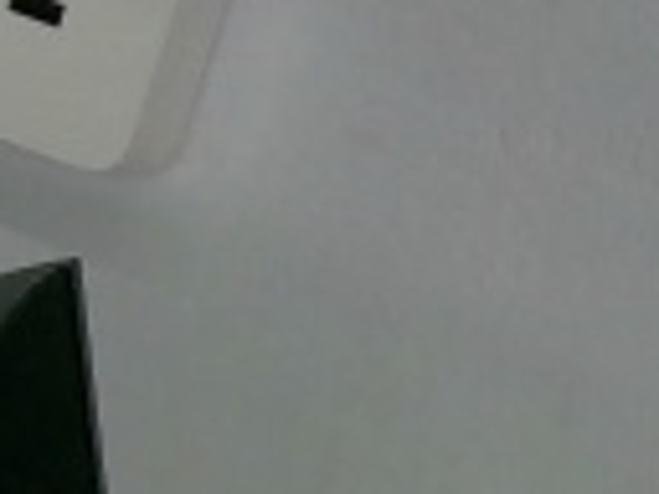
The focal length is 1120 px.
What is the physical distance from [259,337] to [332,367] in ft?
0.06

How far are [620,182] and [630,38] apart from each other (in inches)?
1.26

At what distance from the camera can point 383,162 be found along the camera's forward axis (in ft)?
0.84

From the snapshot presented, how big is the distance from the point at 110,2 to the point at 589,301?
0.12 m

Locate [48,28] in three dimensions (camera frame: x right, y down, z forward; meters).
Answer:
(-0.058, -0.046, 0.240)

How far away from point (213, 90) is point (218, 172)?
0.02m

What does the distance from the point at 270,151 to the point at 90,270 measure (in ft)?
0.17

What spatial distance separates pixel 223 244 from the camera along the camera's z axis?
0.874 feet

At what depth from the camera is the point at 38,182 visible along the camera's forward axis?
0.28 m

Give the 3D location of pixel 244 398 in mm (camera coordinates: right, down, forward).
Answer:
(-20, 36, 268)

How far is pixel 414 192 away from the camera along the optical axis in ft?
0.84

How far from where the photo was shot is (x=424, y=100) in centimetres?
25.4

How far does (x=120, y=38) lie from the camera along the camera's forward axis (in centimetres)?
23.7

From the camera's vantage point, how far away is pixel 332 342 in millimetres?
263

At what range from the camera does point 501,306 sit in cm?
25.4

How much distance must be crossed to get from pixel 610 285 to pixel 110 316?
0.12 metres

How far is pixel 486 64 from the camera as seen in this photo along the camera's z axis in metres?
0.25

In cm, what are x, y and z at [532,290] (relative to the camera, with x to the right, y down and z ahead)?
(4.7, 1.0, 25.2)
